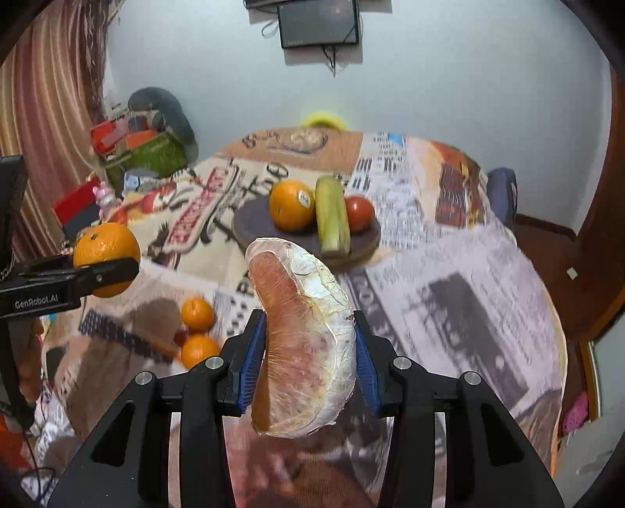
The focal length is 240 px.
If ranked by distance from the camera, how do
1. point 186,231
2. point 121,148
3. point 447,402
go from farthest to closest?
point 121,148
point 186,231
point 447,402

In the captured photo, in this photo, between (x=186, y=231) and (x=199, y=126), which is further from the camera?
(x=199, y=126)

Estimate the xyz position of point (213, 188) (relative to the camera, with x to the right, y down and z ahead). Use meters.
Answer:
(-0.183, -0.139, 0.443)

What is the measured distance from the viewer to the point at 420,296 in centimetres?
23.2

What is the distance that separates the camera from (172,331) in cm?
21.7

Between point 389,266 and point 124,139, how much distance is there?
1.549 metres

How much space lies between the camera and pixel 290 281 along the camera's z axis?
0.118 meters

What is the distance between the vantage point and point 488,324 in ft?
0.646

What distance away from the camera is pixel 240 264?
28.0 cm

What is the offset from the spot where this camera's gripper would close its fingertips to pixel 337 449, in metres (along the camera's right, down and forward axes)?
(0.023, 0.110, 0.013)

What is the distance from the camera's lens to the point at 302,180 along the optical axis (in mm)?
458

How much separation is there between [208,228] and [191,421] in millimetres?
312

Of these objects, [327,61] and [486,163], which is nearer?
[327,61]

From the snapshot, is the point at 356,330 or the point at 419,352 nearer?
the point at 356,330

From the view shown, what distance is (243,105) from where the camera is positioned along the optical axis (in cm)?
119.5

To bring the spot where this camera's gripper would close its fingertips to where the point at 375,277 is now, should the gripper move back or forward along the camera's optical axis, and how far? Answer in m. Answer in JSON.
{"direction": "forward", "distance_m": 0.129}

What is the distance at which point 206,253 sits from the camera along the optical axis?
292 mm

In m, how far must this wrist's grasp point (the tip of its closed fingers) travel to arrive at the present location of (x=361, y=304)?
0.121

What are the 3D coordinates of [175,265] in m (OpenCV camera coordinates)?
(-0.170, 0.009, 0.287)

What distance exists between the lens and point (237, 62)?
39.39 inches

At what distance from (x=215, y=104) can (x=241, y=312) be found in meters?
1.485

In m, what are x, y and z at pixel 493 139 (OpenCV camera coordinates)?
(1.080, -0.684, 0.942)

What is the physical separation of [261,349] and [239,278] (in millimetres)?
173

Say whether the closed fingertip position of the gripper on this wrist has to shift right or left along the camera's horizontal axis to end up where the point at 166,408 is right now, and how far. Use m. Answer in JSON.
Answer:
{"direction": "left", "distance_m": 0.049}

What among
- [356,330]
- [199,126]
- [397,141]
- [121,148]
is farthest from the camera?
[199,126]

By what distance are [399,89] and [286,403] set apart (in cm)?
136.6

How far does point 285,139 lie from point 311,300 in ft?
1.816
